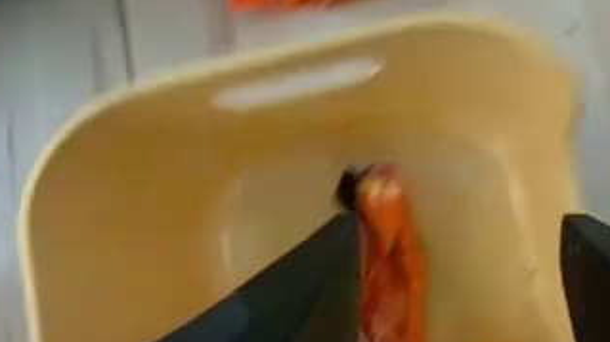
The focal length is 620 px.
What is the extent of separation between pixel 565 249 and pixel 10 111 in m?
0.236

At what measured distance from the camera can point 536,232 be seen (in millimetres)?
199

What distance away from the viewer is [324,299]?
7.8cm

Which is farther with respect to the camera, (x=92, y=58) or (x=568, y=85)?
(x=92, y=58)

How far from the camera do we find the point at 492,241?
207 millimetres

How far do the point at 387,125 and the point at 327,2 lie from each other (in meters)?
0.058

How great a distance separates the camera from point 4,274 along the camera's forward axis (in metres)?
0.264

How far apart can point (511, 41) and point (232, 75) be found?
0.071 meters

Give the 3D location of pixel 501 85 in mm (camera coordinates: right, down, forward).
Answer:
(54, -23, 162)

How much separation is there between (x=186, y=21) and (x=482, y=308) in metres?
0.156

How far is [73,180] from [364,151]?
9.3cm

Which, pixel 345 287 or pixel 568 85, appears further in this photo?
pixel 568 85

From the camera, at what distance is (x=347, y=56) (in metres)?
0.159

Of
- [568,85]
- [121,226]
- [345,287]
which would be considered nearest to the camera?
[345,287]

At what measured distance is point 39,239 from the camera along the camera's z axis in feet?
0.556

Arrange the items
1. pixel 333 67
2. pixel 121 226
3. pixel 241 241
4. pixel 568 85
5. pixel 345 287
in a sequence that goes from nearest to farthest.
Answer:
pixel 345 287 < pixel 568 85 < pixel 333 67 < pixel 121 226 < pixel 241 241

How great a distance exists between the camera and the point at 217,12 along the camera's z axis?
247mm

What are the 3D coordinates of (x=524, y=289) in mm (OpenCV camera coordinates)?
(74, 40, 203)

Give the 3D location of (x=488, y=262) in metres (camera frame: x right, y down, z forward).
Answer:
(0.063, 0.032, 0.207)

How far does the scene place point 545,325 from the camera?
0.200 metres

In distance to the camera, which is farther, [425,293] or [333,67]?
[425,293]

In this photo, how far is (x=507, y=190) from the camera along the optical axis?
0.676ft

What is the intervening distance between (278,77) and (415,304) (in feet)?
0.297
